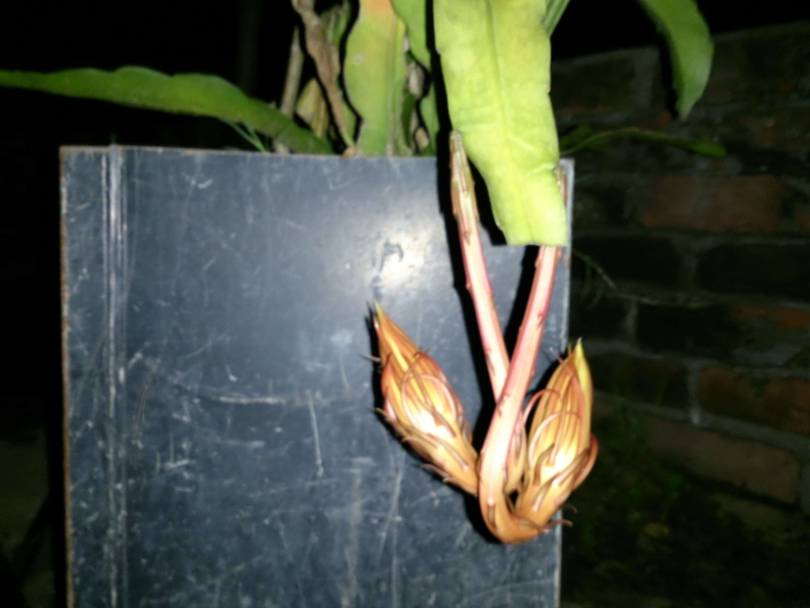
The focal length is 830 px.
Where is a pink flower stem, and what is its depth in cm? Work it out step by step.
Location: (496, 348)
Endpoints: (460, 134), (515, 540)
Size in pixels = sqrt((515 - 460)**2 + (540 - 134)**2) = 410 px
Actual size ~ 16.1 cm
Depth = focal length * actual size / size in pixels = 830 * 16.1 / 410 = 32.6 cm
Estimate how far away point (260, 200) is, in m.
0.374
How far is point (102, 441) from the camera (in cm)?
36.3
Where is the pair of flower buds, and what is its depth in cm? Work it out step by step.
Location: (509, 447)
Endpoints: (451, 136), (526, 538)
Size in pixels = sqrt((526 - 451)**2 + (538 - 136)**2) = 409 px
Actual size ~ 16.4 cm
Depth = focal length * actual size / size in pixels = 830 * 16.4 / 409 = 33.3 cm
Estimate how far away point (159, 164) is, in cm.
36.2
